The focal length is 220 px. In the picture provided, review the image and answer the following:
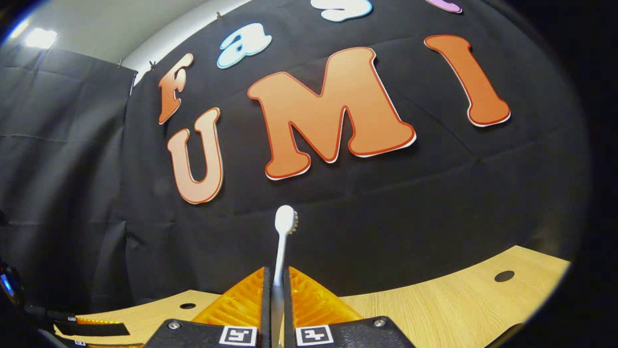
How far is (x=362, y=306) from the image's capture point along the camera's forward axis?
433 mm

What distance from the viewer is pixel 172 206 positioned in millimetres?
717

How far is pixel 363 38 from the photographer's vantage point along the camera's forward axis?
45.9cm

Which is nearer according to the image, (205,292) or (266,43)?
(266,43)

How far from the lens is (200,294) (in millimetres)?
643

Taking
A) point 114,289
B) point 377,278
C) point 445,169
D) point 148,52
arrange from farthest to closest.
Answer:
1. point 148,52
2. point 114,289
3. point 377,278
4. point 445,169

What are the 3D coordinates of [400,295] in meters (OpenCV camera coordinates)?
(0.255, 0.349, 0.431)

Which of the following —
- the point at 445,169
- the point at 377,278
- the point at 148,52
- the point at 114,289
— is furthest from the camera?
the point at 148,52

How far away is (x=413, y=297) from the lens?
393 millimetres

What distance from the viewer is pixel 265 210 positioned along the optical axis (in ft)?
1.868

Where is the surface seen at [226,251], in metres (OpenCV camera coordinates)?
(-0.263, 0.290, 0.614)

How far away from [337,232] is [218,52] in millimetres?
838

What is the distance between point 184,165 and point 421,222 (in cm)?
78.1

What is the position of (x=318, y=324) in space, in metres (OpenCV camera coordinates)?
(0.008, 0.076, 0.073)

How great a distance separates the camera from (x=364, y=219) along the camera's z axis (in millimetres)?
481

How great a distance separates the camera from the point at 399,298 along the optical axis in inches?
16.44

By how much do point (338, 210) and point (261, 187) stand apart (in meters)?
0.223

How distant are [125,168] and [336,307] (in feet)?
3.748

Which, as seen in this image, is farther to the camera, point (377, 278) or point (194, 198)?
point (194, 198)

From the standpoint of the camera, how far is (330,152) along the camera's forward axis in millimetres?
500

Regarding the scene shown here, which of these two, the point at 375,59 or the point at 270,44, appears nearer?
the point at 375,59

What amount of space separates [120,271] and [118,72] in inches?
50.69

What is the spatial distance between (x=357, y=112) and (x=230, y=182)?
42.4 cm
